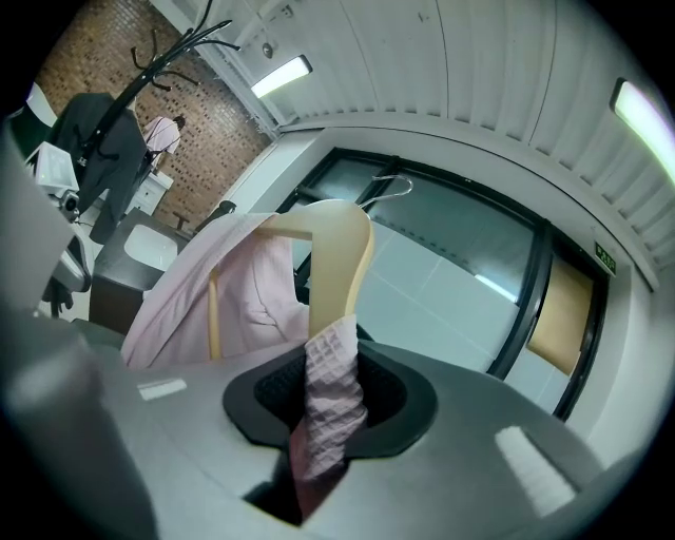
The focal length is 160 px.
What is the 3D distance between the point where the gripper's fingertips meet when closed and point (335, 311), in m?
0.035

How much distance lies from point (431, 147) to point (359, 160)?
0.953 m

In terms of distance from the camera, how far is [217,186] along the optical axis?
2.170 meters

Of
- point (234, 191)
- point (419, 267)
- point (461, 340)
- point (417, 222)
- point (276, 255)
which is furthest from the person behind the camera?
point (234, 191)

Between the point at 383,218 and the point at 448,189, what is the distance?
0.735 meters

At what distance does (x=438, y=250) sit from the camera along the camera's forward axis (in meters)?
1.118

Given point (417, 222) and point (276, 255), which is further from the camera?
point (417, 222)

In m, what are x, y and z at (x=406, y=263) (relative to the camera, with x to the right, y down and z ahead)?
(0.531, -0.046, 1.168)

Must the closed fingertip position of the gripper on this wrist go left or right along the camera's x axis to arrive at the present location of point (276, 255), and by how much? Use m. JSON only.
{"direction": "left", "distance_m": 0.053}

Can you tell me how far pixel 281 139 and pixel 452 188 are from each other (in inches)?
107.54

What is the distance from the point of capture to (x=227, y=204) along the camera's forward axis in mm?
1668

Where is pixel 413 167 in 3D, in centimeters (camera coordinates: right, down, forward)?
(79.4, -106.2, 139.6)

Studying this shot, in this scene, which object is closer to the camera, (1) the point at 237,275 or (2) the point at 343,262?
(2) the point at 343,262

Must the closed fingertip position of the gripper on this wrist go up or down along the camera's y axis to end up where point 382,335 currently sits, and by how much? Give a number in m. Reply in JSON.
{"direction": "down", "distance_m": 0.424}

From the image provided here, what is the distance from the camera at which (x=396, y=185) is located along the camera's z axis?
150.9 cm

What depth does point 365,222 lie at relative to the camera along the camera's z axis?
0.360 feet

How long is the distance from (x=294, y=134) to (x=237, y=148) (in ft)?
3.255

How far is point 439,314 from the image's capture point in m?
0.961

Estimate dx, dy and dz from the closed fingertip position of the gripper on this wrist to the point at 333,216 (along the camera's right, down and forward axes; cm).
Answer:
(0.4, -9.3, 1.1)

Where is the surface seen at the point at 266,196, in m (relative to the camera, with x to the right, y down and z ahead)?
(-0.841, -0.856, 1.691)

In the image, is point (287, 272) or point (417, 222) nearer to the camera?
point (287, 272)

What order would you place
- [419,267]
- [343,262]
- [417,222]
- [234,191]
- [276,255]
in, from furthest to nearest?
[234,191], [417,222], [419,267], [276,255], [343,262]

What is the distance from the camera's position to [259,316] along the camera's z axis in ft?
0.453

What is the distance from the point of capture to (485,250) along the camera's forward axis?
3.192 feet

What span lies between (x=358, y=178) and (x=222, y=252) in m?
1.903

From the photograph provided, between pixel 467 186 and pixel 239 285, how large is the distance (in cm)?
180.0

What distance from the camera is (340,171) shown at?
1865 millimetres
